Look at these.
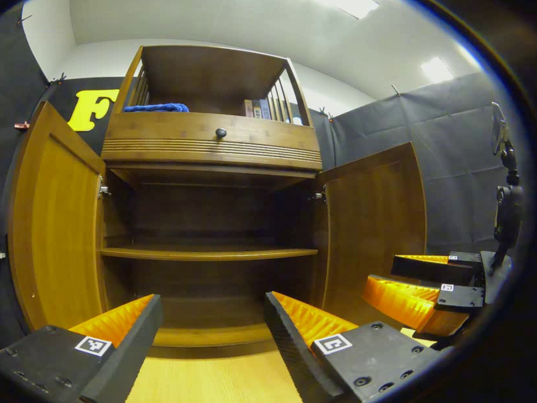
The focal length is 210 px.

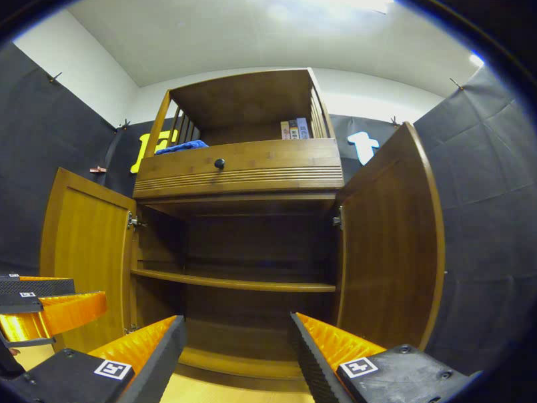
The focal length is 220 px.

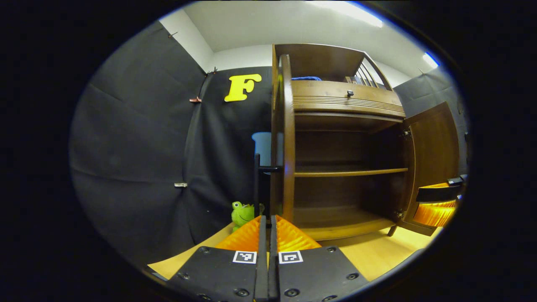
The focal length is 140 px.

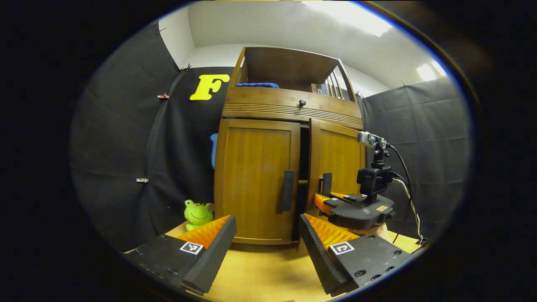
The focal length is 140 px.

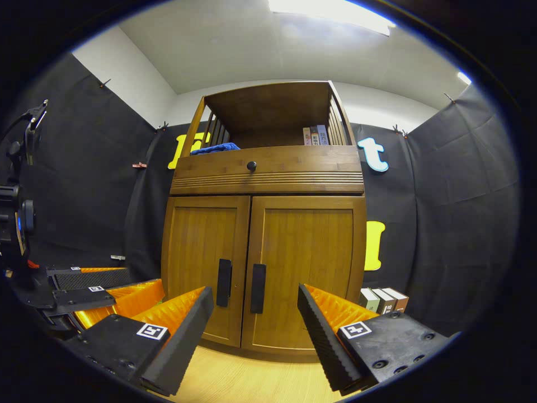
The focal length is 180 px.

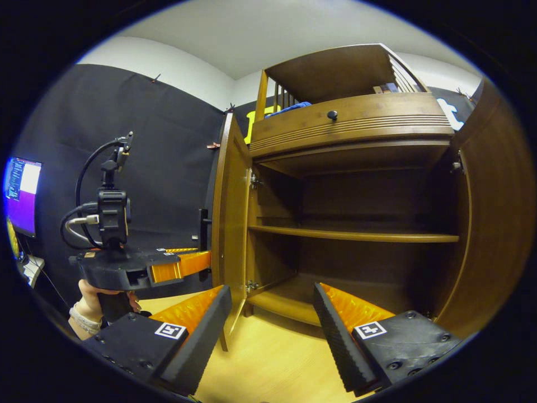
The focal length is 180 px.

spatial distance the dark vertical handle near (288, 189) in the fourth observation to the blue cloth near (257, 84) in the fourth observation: 49.3 cm
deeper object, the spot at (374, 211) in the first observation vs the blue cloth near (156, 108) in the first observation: the blue cloth near (156, 108) in the first observation
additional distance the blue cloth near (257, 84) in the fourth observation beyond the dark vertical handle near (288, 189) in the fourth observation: 12.0 cm
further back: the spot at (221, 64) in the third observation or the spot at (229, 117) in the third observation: the spot at (221, 64) in the third observation
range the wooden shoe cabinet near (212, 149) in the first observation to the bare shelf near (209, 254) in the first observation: 27.4 cm
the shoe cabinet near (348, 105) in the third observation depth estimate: 38.5 cm
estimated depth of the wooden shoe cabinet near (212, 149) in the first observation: 45.6 cm
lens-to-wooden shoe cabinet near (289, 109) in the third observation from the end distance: 45.6 cm
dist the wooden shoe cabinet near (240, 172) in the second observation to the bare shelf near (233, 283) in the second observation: 29.0 cm
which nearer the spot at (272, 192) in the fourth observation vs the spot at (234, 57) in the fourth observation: the spot at (272, 192) in the fourth observation
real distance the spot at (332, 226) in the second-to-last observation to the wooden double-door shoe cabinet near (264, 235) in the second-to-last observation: 16.2 cm
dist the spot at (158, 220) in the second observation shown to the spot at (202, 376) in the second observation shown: 59.6 cm
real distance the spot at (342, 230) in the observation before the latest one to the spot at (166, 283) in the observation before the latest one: 52.8 cm
